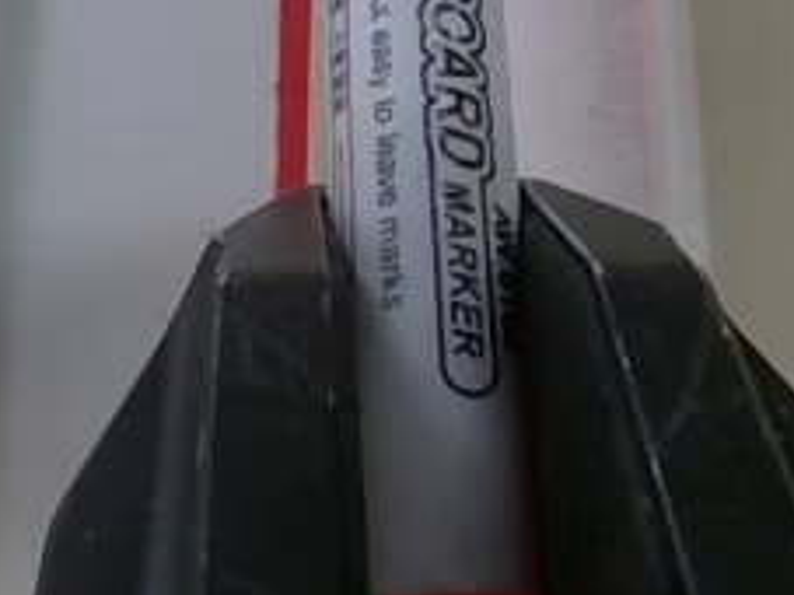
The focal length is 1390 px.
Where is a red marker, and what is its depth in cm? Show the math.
Position in the image: (414, 54)
Opposite edges: (324, 60), (505, 46)
Apparent span = sqrt((505 - 324)**2 + (60 - 46)**2) = 182 px
Real span ~ 1.3 cm
Distance from the camera = focal length * real span / apparent span = 1390 * 1.3 / 182 = 9.9 cm
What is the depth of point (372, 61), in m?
0.100
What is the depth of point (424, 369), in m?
0.087
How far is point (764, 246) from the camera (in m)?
0.133
